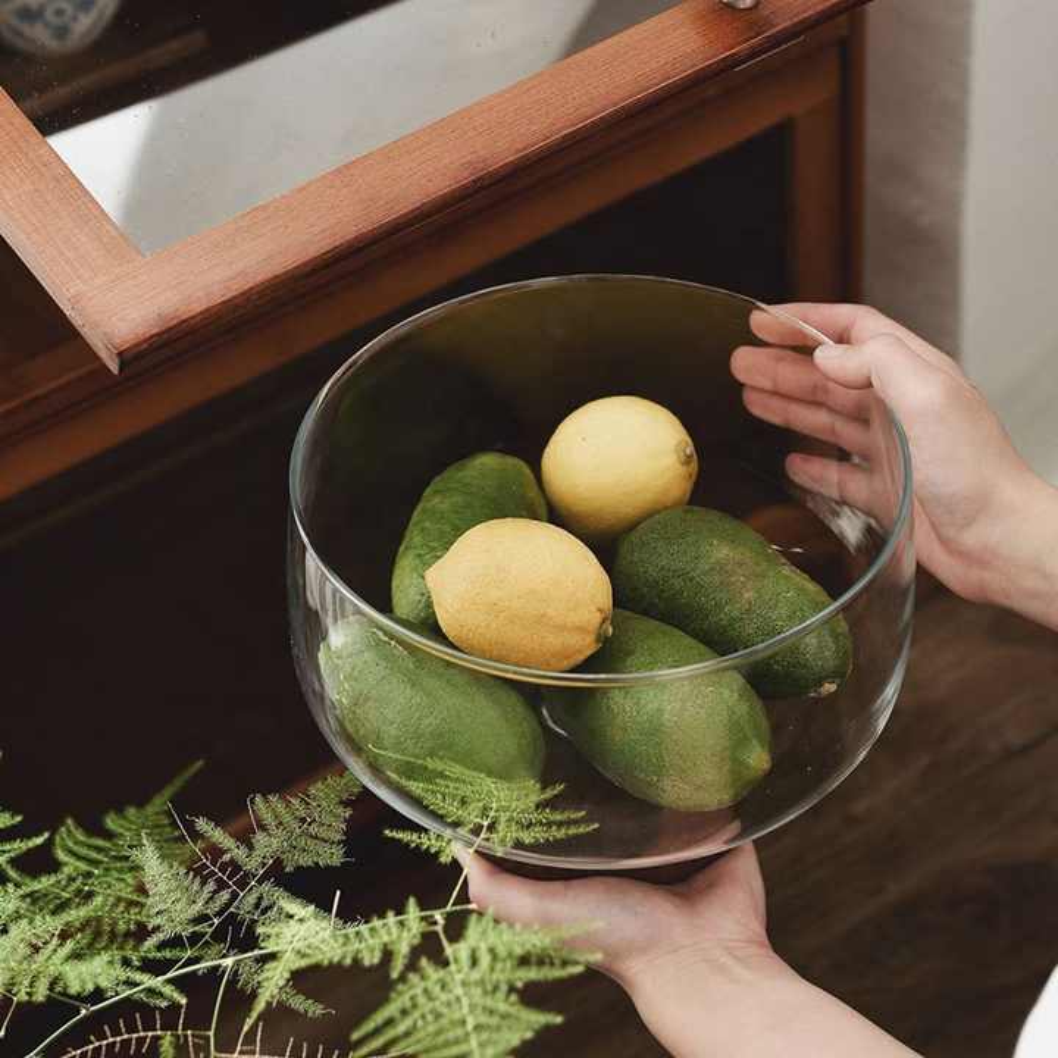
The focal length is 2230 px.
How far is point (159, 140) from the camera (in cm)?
104.2
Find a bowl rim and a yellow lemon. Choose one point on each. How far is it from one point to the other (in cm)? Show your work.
Bowl rim: pixel (544, 673), depth ≈ 82.1 cm
Yellow lemon: pixel (522, 594), depth ≈ 88.8 cm
Offset in the image plane ≈ 2.9 cm
Depth offset = 88.8 − 82.1 = 6.7 cm
Straight-line distance = √(offset in the image plane² + depth offset²) = √(2.9² + 6.7²) = 7.3 cm
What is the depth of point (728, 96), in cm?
123.0
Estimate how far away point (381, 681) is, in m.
0.876
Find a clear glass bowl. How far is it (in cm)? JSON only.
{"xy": [517, 412], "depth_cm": 103.9}
